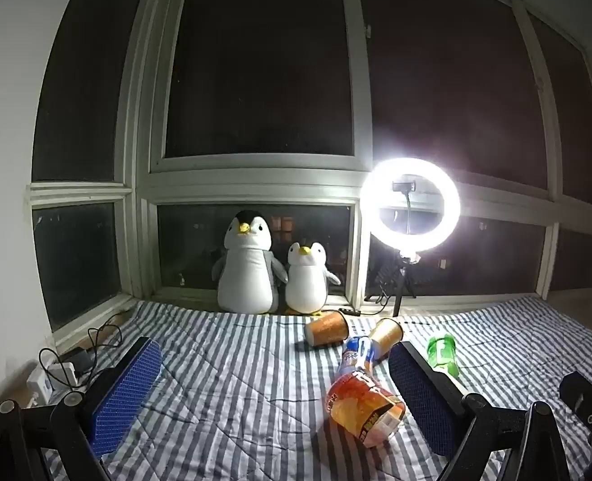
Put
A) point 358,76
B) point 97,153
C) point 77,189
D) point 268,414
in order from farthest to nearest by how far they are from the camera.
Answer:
1. point 358,76
2. point 97,153
3. point 77,189
4. point 268,414

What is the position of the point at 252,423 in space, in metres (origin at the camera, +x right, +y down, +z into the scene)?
(-0.060, 0.270, 0.343)

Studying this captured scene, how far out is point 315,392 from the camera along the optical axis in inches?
16.80

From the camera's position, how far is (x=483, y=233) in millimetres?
847

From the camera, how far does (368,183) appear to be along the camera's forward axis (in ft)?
2.19

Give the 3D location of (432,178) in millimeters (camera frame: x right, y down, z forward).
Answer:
(328, -150, 601)

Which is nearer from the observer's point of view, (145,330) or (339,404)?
(339,404)

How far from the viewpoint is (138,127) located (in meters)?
0.75

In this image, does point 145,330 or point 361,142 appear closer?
point 145,330

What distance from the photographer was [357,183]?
0.77 meters

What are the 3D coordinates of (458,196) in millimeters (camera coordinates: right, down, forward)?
(395, -110, 589)

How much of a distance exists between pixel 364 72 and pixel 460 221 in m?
0.58

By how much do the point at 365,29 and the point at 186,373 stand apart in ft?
3.54

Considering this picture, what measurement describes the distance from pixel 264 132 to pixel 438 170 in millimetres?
501

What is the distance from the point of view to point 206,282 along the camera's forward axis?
0.90m

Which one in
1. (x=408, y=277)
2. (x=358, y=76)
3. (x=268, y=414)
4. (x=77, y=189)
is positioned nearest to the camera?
(x=268, y=414)

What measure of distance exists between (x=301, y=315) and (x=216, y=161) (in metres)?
0.52

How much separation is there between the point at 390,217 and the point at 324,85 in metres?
0.45

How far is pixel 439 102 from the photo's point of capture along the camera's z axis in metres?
0.77

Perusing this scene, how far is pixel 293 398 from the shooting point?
411mm

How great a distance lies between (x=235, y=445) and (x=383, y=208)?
0.73 metres

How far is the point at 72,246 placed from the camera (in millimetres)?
564
